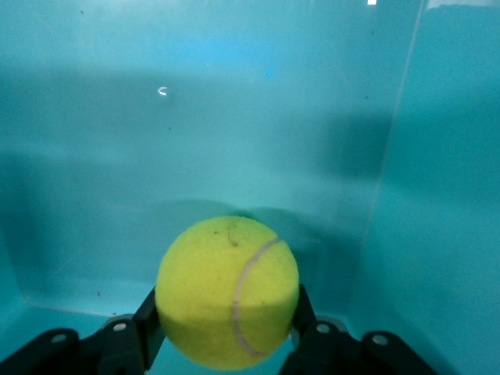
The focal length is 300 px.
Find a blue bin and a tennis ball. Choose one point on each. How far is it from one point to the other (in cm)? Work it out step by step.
Blue bin: at (336, 121), depth ≈ 14.1 cm
Tennis ball: at (226, 291), depth ≈ 11.8 cm
Gap in the image plane ≈ 8.7 cm
Depth gap = 14.1 - 11.8 = 2.3 cm
Straight-line distance = sqrt(gap in the image plane^2 + depth gap^2) = sqrt(8.7^2 + 2.3^2) = 9.0 cm
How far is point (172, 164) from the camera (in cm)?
15.7
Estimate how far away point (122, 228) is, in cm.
17.5
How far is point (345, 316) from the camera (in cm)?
18.6
